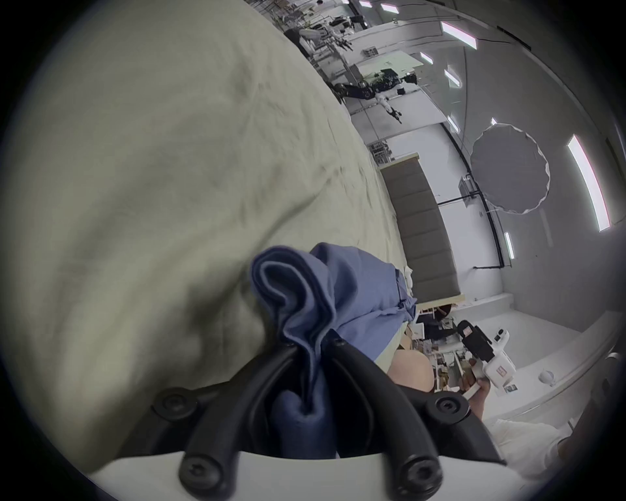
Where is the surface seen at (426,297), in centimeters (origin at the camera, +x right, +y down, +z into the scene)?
(78.5, 32.2, 110.5)

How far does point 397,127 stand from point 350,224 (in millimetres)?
3159

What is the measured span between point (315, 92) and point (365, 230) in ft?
1.275

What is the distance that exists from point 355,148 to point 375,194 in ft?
0.631

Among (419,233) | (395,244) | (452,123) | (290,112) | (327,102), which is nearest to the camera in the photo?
(290,112)

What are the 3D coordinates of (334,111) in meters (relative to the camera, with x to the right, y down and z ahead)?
(0.069, -0.460, 0.496)

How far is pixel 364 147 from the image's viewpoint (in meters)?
0.911

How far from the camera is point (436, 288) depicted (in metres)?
1.076

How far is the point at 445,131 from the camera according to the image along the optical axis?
5.810 m

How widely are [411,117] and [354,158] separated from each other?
3.008 metres

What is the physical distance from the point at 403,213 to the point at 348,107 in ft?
10.335

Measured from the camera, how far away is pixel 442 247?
108.7 cm

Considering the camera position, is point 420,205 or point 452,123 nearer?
point 420,205

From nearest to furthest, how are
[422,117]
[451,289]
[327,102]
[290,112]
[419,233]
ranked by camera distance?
[290,112] → [327,102] → [451,289] → [419,233] → [422,117]

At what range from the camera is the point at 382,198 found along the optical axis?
90.4cm

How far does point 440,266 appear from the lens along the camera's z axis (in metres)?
1.080

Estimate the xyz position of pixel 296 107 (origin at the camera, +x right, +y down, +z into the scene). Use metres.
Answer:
(-0.026, -0.228, 0.235)

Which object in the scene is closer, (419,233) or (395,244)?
(395,244)

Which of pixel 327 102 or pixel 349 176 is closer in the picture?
pixel 349 176

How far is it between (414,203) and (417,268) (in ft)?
1.582

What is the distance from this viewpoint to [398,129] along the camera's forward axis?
2.361 metres

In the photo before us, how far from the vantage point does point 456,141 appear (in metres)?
5.477

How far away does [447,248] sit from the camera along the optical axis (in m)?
1.068
